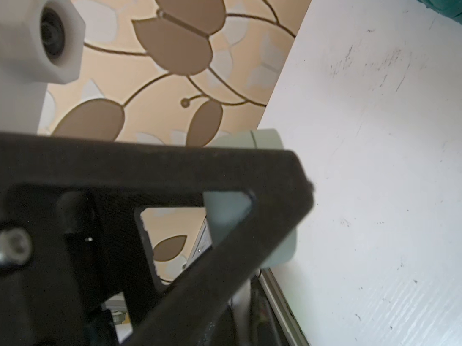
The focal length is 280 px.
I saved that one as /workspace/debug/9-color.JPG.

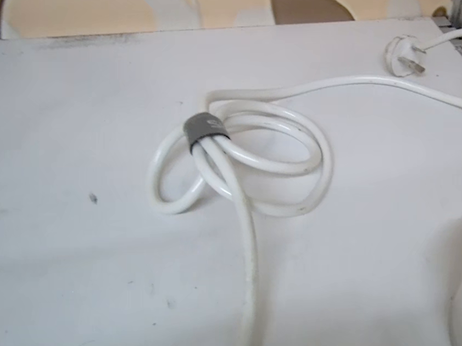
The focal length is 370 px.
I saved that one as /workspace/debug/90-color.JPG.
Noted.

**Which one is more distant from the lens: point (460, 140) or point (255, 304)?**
point (460, 140)

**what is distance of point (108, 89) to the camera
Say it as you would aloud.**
thirty-seven centimetres

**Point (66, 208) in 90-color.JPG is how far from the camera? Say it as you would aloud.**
twenty-seven centimetres

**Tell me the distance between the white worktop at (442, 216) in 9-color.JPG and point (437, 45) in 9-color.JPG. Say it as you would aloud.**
fourteen centimetres

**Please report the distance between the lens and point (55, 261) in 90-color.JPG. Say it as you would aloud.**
twenty-four centimetres

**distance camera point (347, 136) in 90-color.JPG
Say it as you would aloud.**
twenty-eight centimetres

